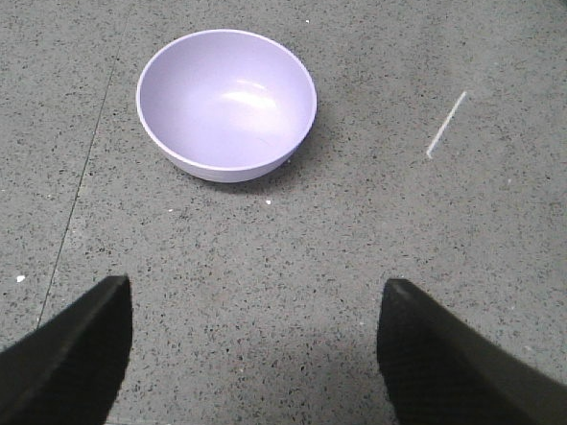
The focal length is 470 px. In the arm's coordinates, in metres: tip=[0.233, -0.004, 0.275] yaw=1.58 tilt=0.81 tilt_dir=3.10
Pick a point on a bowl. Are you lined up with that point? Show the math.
Bowl: at (226, 102)
Going straight down, the gripper lands at: (233, 376)
Error right in the picture ~ -0.012 m
Error up in the picture ~ 0.216 m
Picture right, in the arm's axes = (cos(yaw), sin(yaw)) = (cos(1.58), sin(1.58)) = (-0.009, 1.000)
Picture up, in the arm's axes = (-sin(yaw), cos(yaw)) = (-1.000, -0.009)
Move = error right * picture right + error up * picture up = -0.012 * (-0.009, 1.000) + 0.216 * (-1.000, -0.009) = (-0.216, -0.014) m
Goal = tip + move = (0.233, -0.004) + (-0.216, -0.014) = (0.017, -0.018) m
Length of the move = sqrt((-0.216)**2 + (-0.014)**2) = 0.216 m
Lined up (within 0.02 m)? 0.216 >= 0.02, so no
